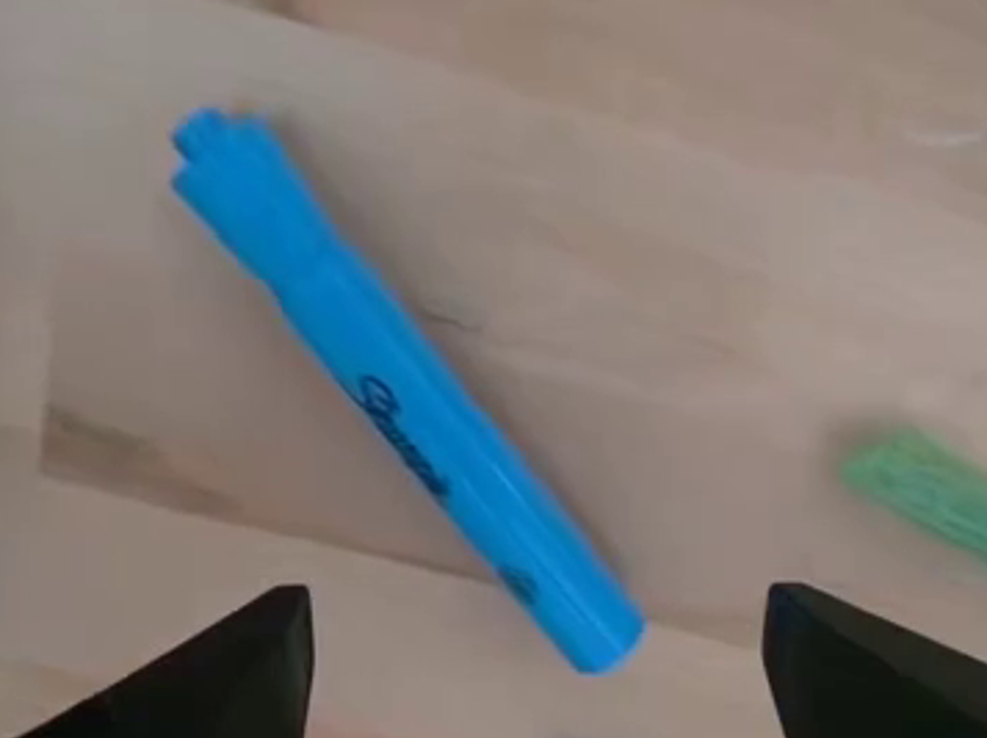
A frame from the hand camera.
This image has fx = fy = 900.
If you edit the photo so the blue marker at x=241, y=186 and the green marker at x=905, y=471 trade places, would the blue marker at x=241, y=186 then be on the right or left of the green marker at x=905, y=471?
Answer: right
If the image were rotated 180 degrees, which side would the blue marker at x=241, y=186 be on, right or left?
Answer: right
If the photo is cropped starting at the upper edge, would the blue marker at x=241, y=186 be removed before the green marker at x=905, y=471?
Answer: yes
